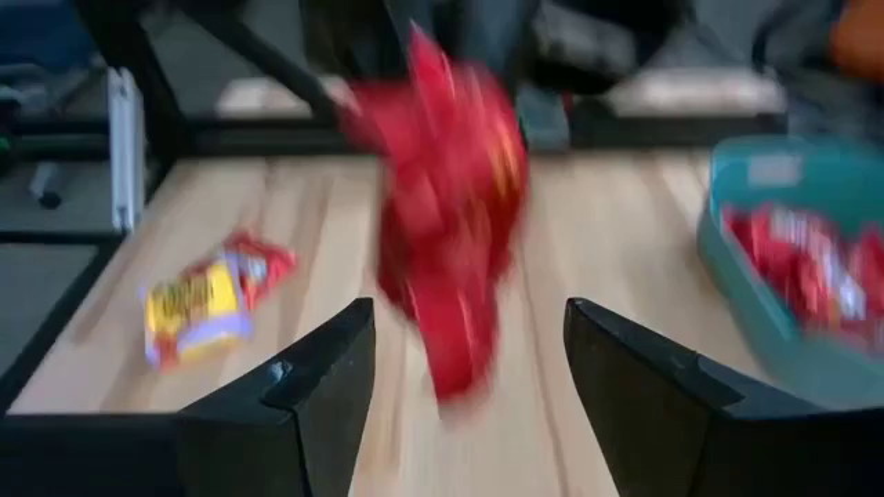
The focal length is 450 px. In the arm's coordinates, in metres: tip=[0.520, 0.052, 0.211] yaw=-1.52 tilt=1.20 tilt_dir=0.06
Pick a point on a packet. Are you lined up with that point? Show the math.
Packet: pixel (449, 207)
Going straight down, the gripper lands at: (482, 323)
Offset right in the picture: about -0.007 m
Offset up in the picture: about -0.006 m, after correcting for the viewing angle (in raw pixels, the point is above the landing spot)
Picture right, in the arm's axes = (cos(yaw), sin(yaw)) = (cos(-1.52), sin(-1.52)) = (0.051, -0.999)
Picture up, in the arm's axes = (-sin(yaw), cos(yaw)) = (0.999, 0.051)
Move = offset right * picture right + offset up * picture up = -0.007 * (0.051, -0.999) + (-0.006) * (0.999, 0.051) = (-0.006, 0.007) m
Goal = tip + move = (0.520, 0.052) + (-0.006, 0.007) = (0.514, 0.059) m
Length of the move = sqrt((-0.006)^2 + 0.007^2) = 0.009 m
Lined up (within 0.02 m)? 0.009 < 0.02, so yes
